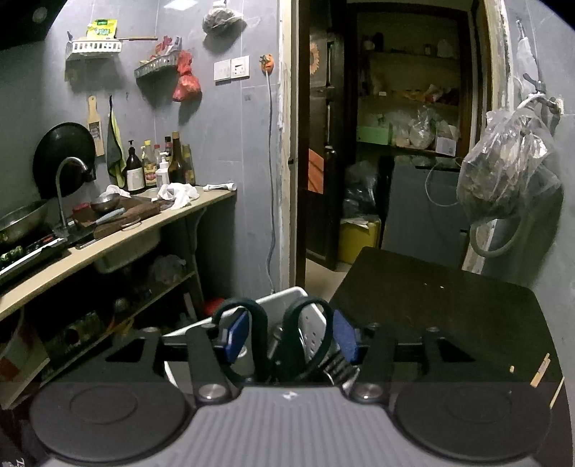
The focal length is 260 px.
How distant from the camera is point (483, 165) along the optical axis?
0.420 m

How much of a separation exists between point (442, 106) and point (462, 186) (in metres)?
1.563

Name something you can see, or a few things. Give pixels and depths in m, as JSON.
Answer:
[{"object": "holder", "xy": [276, 306], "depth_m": 0.196}]

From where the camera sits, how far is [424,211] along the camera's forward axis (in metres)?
1.081

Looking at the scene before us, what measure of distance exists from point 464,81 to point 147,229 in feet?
6.815

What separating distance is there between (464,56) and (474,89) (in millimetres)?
265

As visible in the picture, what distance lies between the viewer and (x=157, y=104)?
108.7 centimetres

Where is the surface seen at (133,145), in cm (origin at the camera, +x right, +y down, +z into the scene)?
(-76.7, -50.4, 106.8)

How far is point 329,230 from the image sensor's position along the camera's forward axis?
1809mm

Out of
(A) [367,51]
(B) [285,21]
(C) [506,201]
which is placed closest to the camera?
(C) [506,201]

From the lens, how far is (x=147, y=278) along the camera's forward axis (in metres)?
1.071

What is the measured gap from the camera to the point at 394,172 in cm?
112.4

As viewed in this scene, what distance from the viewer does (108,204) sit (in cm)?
76.3

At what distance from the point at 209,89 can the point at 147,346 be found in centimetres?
114.4

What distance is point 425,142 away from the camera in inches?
66.53

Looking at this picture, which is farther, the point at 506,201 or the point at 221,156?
the point at 221,156

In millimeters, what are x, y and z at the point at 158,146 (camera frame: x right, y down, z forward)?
(-660, -508, 1142)

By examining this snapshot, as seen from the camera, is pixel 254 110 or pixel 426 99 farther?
pixel 426 99
